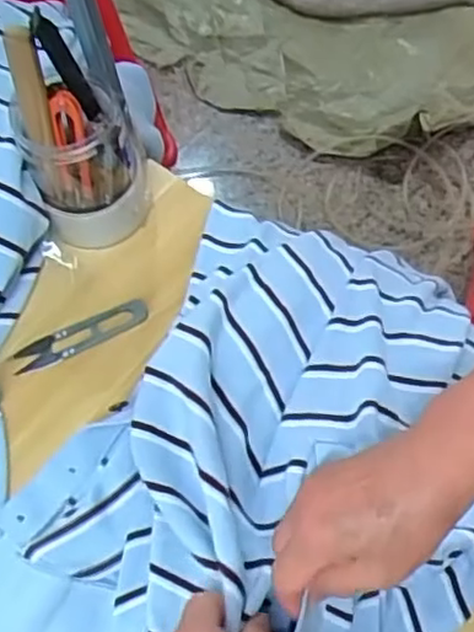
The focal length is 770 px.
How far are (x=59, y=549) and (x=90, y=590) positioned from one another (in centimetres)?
3.1

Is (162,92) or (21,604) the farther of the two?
(162,92)

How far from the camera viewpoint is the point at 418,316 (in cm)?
53.1

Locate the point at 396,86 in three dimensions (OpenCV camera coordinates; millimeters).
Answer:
(318, -458, 1543)

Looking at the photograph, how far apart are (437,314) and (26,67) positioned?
12.61 inches

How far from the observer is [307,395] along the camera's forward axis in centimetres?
49.1

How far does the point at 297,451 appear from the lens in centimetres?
47.4

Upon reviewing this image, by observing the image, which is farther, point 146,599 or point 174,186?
point 174,186

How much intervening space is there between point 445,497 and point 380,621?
14.3cm

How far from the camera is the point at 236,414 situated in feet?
1.585

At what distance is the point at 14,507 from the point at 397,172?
116.7 centimetres

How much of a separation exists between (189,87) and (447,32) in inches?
21.85

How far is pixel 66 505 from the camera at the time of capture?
0.498m

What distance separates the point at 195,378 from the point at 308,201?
3.399 ft

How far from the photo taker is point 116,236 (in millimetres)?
584

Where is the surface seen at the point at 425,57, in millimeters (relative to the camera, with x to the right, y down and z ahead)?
(385, -528, 1574)

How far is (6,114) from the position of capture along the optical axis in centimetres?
55.6

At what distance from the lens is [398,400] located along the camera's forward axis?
491 mm

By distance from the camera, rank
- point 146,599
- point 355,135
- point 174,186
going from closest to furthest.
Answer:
1. point 146,599
2. point 174,186
3. point 355,135

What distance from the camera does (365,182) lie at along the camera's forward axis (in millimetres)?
1491

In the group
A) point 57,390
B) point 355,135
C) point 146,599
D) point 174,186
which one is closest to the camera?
point 146,599

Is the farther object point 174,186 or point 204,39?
point 204,39

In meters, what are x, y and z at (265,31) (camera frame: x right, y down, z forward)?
(0.062, -0.604, 1.649)
